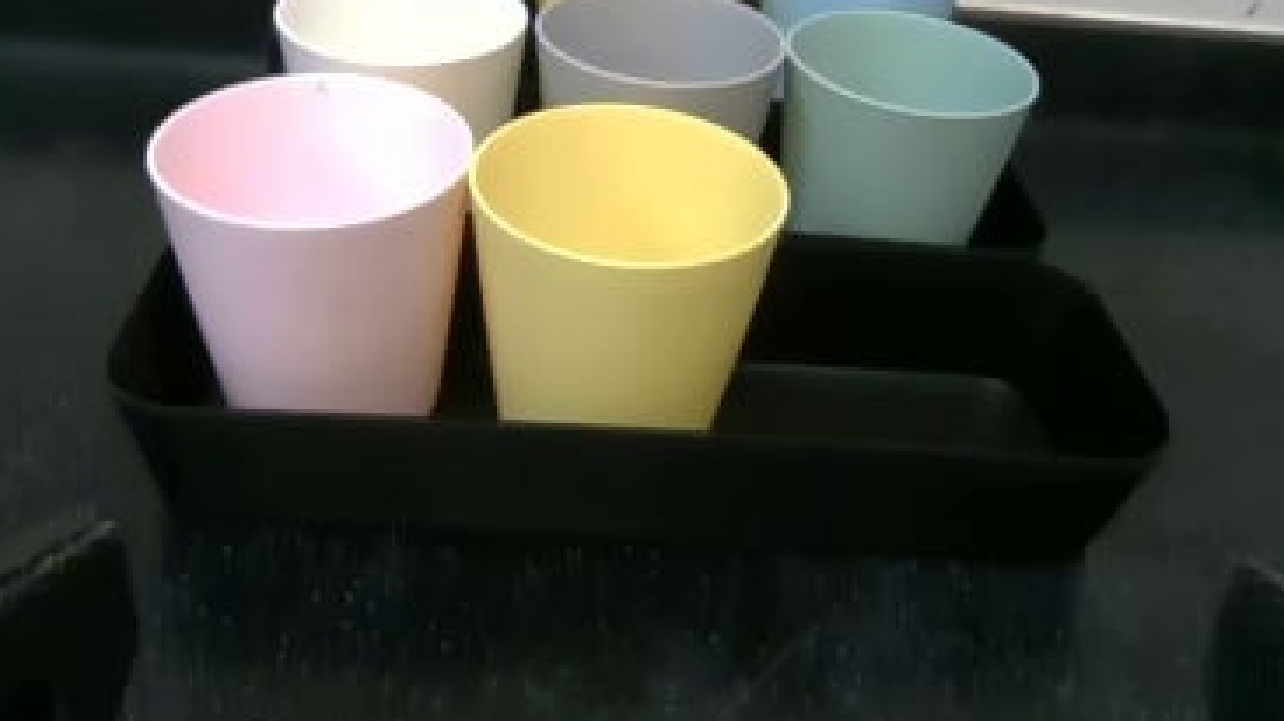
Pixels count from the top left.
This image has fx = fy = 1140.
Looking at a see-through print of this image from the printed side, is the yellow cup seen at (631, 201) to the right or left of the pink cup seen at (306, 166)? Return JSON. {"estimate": "right"}
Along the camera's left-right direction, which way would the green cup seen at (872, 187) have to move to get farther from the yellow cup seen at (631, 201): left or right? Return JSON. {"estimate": "right"}
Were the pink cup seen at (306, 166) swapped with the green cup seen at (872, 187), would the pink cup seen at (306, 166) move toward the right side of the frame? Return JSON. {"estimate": "yes"}
